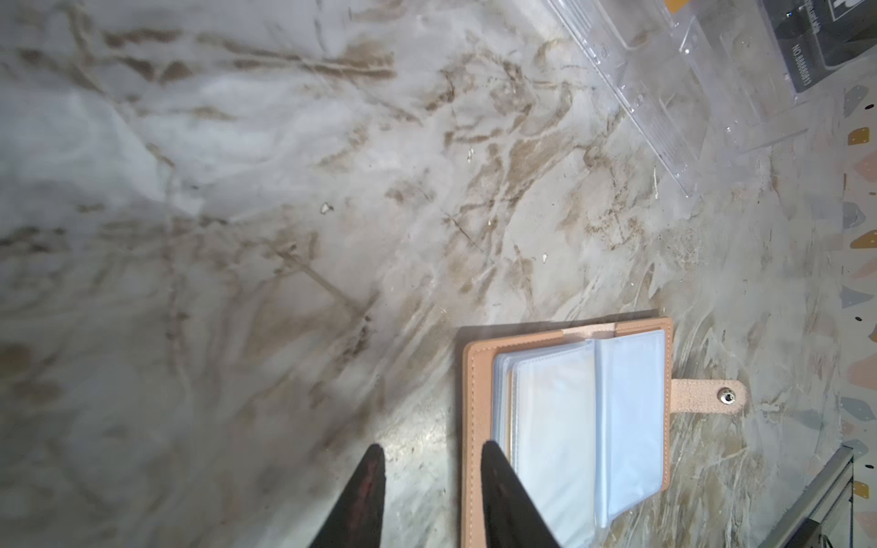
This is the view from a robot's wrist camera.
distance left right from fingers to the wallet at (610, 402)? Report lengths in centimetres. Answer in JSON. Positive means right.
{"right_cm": 9}
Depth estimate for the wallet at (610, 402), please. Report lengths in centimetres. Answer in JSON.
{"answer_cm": 16}
